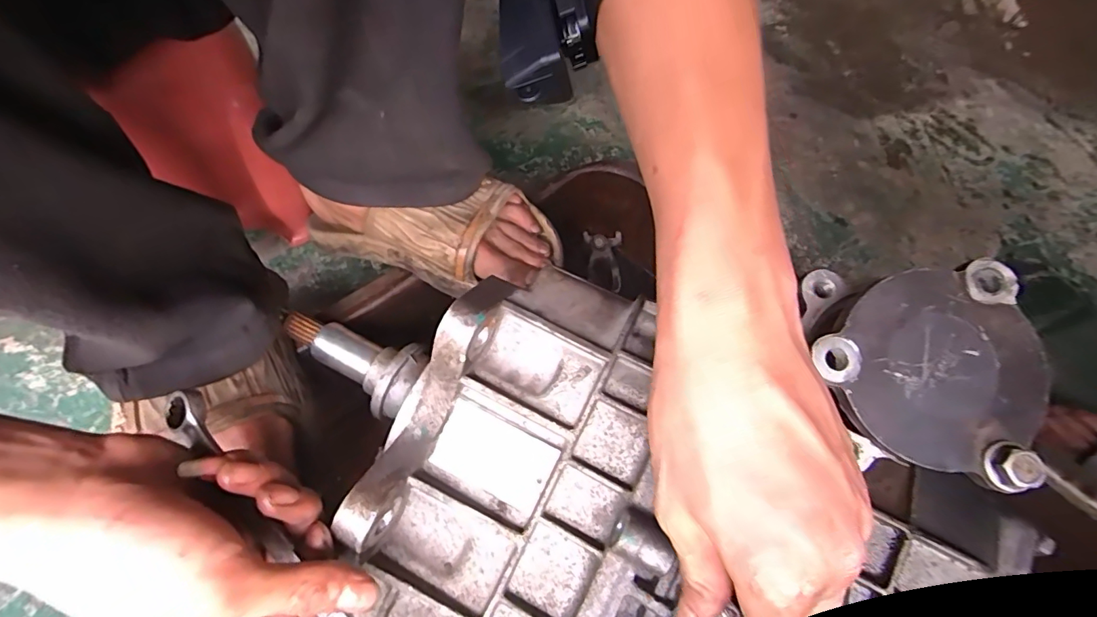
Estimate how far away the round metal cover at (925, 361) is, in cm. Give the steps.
Endpoints: (816, 369), (1051, 370)
Actual span ≈ 8.8 cm
Apparent span = √((1051 − 816)² + (370 − 369)²) = 235 px
Focal length ≈ 480 px
Depth = focal length × actual span / apparent span = 480 × 8.8 / 235 = 18.0 cm
